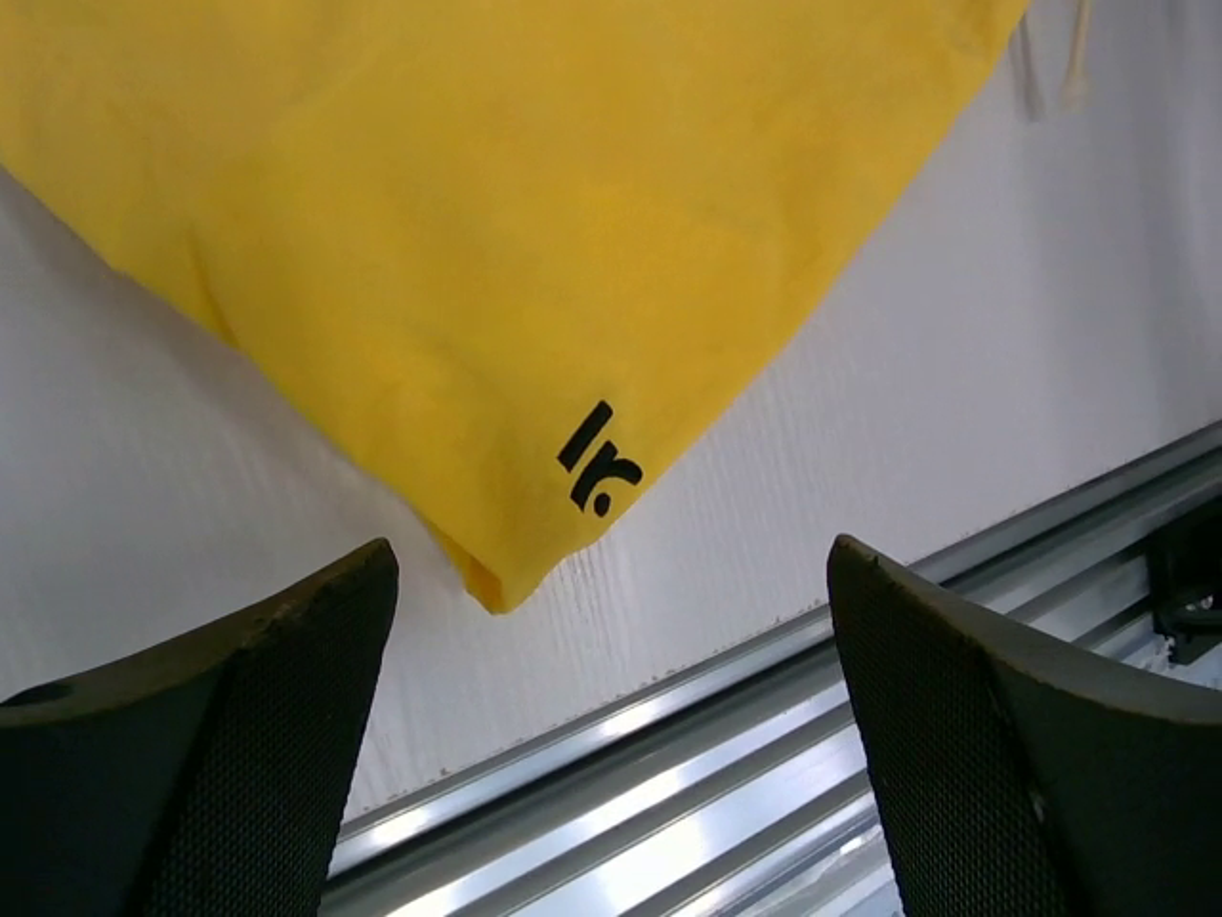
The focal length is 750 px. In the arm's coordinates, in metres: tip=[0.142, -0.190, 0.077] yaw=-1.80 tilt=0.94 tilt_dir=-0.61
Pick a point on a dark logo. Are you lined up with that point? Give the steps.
Dark logo: at (604, 467)
Where the gripper would land, going straight down: (525, 523)
Gap right in the image ≈ 0.024 m
Gap up in the image ≈ 0.014 m
Image right, in the arm's axes = (cos(yaw), sin(yaw)) = (cos(-1.80), sin(-1.80)) = (-0.227, -0.974)
Image up, in the arm's axes = (-sin(yaw), cos(yaw)) = (0.974, -0.227)
Move = gap right × image right + gap up × image up = 0.024 × (-0.227, -0.974) + 0.014 × (0.974, -0.227) = (0.008, -0.027) m
Target = tip + move = (0.142, -0.190) + (0.008, -0.027) = (0.150, -0.217) m
Distance to move = √(0.008² + (-0.027)²) = 0.028 m
Lined up (within 0.02 m)? 0.028 ≥ 0.02, so no
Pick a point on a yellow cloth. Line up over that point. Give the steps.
Yellow cloth: at (510, 237)
Where the gripper would land, going straight down: (525, 523)
Gap right in the image ≈ -0.001 m
Gap up in the image ≈ 0.074 m
Image right, in the arm's axes = (cos(yaw), sin(yaw)) = (cos(-1.80), sin(-1.80)) = (-0.227, -0.974)
Image up, in the arm's axes = (-sin(yaw), cos(yaw)) = (0.974, -0.227)
Move = gap right × image right + gap up × image up = -0.001 × (-0.227, -0.974) + 0.074 × (0.974, -0.227) = (0.072, -0.016) m
Target = tip + move = (0.142, -0.190) + (0.072, -0.016) = (0.214, -0.206) m
Distance to move = √(0.072² + (-0.016)²) = 0.074 m
Lined up already (within 0.02 m)? 0.074 ≥ 0.02, so no
